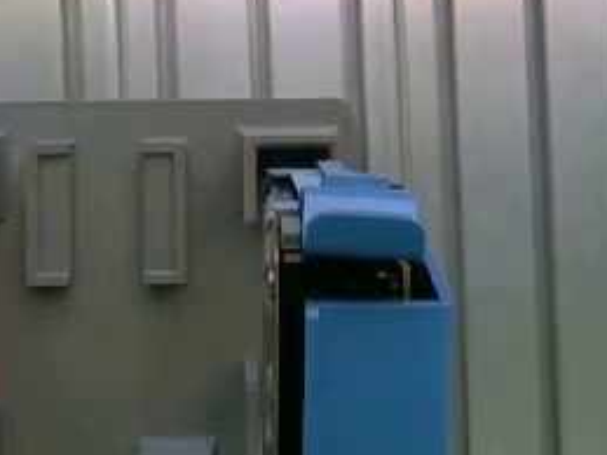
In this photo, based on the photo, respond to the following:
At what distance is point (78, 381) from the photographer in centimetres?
39.3

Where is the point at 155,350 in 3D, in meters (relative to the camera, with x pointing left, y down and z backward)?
(0.061, 0.050, -0.393)

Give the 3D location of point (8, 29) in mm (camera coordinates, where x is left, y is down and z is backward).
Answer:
(125, -83, -381)

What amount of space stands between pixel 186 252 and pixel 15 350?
83mm

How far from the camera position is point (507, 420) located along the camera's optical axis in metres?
0.414

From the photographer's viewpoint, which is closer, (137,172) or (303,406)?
(303,406)

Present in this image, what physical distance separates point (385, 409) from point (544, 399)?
30.9cm

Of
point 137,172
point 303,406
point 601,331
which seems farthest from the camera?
point 601,331

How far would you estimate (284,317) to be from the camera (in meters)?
0.130

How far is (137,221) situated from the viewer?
385 millimetres

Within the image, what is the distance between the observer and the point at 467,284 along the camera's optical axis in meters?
0.406

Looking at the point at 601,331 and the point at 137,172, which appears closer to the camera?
the point at 137,172

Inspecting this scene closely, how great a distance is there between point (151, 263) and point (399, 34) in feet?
0.467

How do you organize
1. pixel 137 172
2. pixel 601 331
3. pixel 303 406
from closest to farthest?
pixel 303 406, pixel 137 172, pixel 601 331

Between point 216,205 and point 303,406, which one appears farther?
point 216,205

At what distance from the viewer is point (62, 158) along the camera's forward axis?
0.375 metres

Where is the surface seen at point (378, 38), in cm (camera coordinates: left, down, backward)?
(-3.2, -8.1, -39.1)

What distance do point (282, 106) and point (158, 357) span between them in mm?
116

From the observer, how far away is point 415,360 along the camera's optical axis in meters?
0.123

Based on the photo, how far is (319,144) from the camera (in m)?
0.370

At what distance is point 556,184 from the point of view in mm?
403

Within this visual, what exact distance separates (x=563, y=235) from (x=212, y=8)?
7.08 inches
